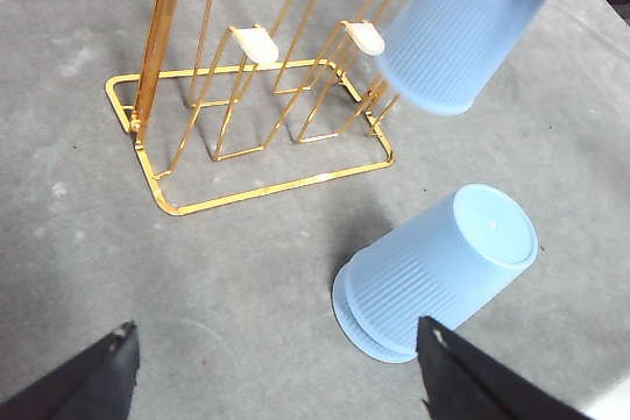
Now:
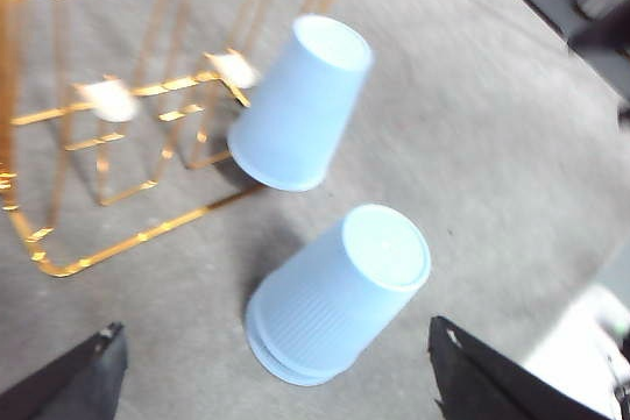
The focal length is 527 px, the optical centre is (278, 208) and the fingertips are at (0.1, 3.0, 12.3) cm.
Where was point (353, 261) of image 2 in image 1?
[462, 231]
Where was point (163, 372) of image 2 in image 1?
[254, 319]
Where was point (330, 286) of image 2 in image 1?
[433, 257]
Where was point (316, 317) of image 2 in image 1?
[412, 287]
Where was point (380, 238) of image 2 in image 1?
[489, 216]
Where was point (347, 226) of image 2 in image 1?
[458, 198]
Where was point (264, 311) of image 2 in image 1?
[355, 279]
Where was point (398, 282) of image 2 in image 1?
[504, 259]
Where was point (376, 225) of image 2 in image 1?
[486, 203]
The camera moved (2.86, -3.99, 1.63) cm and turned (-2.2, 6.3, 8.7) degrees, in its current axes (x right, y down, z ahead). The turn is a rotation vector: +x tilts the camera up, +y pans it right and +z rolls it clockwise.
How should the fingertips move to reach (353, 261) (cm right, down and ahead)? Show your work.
Match in image 1: (462, 231)
Lens distortion: small
With the camera's turn undone = (462, 231) rotated by (2.2, -6.3, -8.7) degrees = (399, 188)
Parallax in y = 188 - 261 = -73 px
Pixels from centre = 188 - 208 = -20 px
Depth = (focal length * move down - pixels from centre * move ahead) / parallax = (527 * (-3.99) - (-20) * 1.63) / (-73) = (-2102.73 - (-32.6)) / (-73) = -2070.13 / (-73) = 28.4 cm
Right of the camera = (x - centre x) * depth / focal length = (353 - 278) * 28.4 / 527 = 4.0 cm
Down from the camera = (y - centre y) * depth / focal length = (261 - 208) * 28.4 / 527 = 2.9 cm
From the fingertips = (right, down, depth) - fingertips = (4.0, 2.9, 28.4) - (0.1, 3.0, 12.3) = (3.9, -0.1, 16.1) cm
Would closing now pinch that exact spot? no
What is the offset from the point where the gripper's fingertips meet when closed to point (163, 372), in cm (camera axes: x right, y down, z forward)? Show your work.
Match in image 1: (254, 319)
Lens distortion: small
With the camera's turn undone = (254, 319) rotated by (2.2, -6.3, -8.7) degrees = (212, 306)
Parallax in y = 306 - 372 = -66 px
Pixels from centre = 306 - 208 = 98 px
Depth = (focal length * move down - pixels from centre * move ahead) / parallax = (527 * (-3.99) - 98 * 1.63) / (-66) = (-2102.73 - 159.74) / (-66) = -2262.47 / (-66) = 34.3 cm
Right of the camera = (x - centre x) * depth / focal length = (163 - 278) * 34.3 / 527 = -7.5 cm
Down from the camera = (y - centre y) * depth / focal length = (372 - 208) * 34.3 / 527 = 10.7 cm
From the fingertips = (right, down, depth) - fingertips = (-7.5, 10.7, 34.3) - (0.1, 3.0, 12.3) = (-7.6, 7.7, 22.0) cm
Would closing now pinch that exact spot? no
